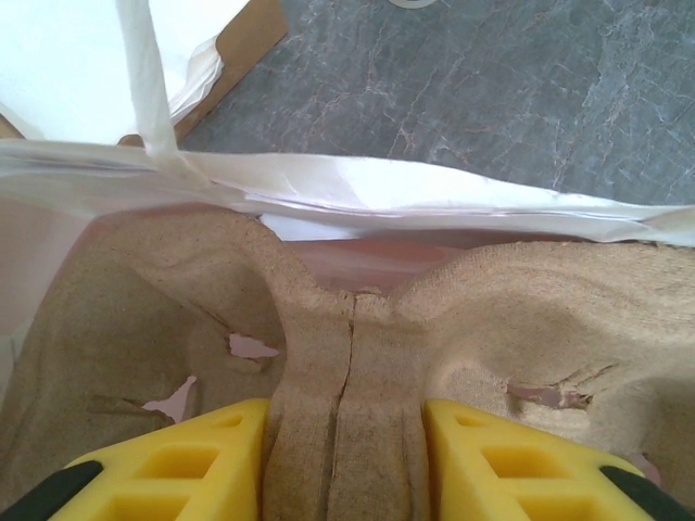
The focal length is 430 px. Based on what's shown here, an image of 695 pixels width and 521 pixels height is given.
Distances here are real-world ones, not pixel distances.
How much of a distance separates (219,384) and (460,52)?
1.052 ft

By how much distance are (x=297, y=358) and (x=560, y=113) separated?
0.331 metres

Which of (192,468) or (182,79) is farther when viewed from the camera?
(182,79)

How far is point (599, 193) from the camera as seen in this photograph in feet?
1.045

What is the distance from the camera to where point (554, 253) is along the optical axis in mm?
86

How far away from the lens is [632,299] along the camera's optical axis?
8.6 cm

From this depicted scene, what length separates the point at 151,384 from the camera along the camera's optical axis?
122mm

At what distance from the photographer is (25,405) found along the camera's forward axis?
0.106 meters

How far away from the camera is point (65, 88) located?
30.4 centimetres

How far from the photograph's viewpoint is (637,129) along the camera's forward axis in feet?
1.056

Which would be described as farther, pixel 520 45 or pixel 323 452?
pixel 520 45

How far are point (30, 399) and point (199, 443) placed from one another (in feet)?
0.212

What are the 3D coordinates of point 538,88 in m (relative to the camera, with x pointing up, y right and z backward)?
(0.135, 0.152, -0.330)

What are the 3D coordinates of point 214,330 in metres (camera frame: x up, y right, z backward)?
(-0.020, -0.036, -0.121)

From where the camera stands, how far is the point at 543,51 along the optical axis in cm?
33.2

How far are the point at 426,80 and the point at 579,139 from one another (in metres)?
0.126

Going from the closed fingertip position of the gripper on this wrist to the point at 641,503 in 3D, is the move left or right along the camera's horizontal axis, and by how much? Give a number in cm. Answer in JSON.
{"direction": "right", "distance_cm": 3.7}

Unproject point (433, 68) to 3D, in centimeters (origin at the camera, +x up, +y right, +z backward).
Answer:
(15.2, 7.2, -33.6)

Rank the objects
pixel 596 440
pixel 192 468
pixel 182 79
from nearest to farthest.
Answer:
pixel 192 468 → pixel 596 440 → pixel 182 79

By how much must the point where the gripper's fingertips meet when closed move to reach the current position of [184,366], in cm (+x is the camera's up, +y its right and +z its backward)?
(0.4, -4.8, -3.2)

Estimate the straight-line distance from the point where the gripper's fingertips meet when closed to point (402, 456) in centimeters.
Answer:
2.3

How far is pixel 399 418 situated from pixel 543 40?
359mm

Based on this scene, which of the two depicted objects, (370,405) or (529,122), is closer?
(370,405)

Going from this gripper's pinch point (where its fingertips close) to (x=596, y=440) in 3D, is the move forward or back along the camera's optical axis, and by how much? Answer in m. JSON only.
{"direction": "forward", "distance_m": 0.029}

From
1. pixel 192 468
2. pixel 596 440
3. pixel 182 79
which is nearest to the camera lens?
pixel 192 468

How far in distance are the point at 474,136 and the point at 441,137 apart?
0.025 metres

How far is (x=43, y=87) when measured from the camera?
1.002 ft
